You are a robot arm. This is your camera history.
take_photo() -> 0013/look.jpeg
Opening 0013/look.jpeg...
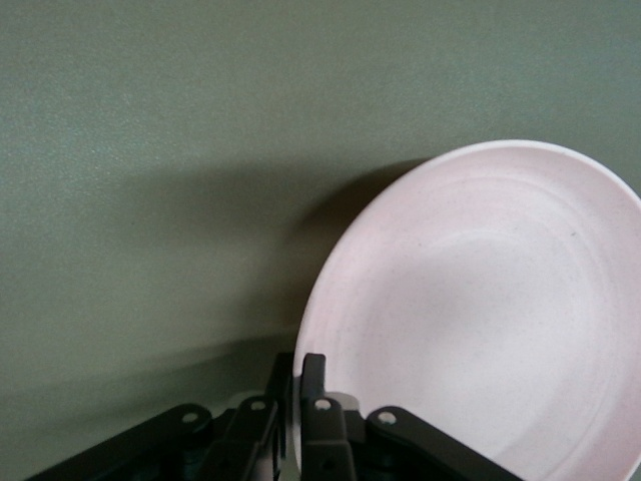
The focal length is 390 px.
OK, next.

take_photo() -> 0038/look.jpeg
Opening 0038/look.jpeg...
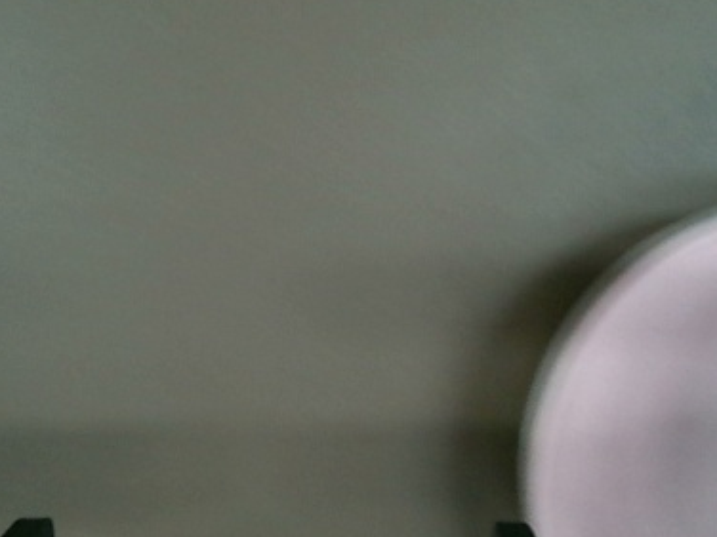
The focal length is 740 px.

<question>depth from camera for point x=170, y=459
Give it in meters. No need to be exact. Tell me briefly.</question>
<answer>About 0.28 m from the camera.</answer>
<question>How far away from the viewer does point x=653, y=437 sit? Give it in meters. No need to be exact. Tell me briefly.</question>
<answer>Estimated at 0.30 m.</answer>
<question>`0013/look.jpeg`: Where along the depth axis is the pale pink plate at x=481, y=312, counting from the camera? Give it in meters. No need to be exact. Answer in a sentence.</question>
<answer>That's 0.18 m.</answer>
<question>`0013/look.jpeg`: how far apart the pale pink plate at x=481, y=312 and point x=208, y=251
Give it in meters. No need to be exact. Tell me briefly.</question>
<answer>About 0.13 m apart.</answer>
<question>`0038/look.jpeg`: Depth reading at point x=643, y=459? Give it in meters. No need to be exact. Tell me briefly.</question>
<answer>Around 0.30 m.</answer>
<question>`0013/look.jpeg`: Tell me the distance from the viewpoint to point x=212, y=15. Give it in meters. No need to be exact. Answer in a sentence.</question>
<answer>It's roughly 0.14 m from the lens.</answer>
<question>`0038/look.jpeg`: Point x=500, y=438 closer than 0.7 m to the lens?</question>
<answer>Yes.</answer>
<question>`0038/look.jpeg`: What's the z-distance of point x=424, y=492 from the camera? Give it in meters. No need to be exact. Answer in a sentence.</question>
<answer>The camera is 0.30 m from point x=424, y=492.</answer>
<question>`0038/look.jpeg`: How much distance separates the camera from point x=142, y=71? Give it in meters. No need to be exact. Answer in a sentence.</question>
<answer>That's 0.27 m.</answer>
